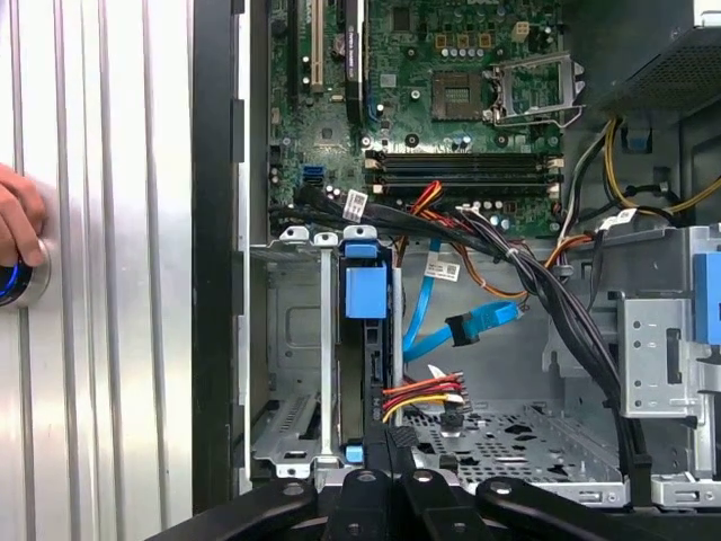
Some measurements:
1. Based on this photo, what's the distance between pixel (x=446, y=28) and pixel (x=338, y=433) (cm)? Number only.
33.5
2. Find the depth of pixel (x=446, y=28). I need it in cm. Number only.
37.6
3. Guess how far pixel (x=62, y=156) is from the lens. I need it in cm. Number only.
39.6
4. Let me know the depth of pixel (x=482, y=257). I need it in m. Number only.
0.385
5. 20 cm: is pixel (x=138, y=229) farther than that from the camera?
yes
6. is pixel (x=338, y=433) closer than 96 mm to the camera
no
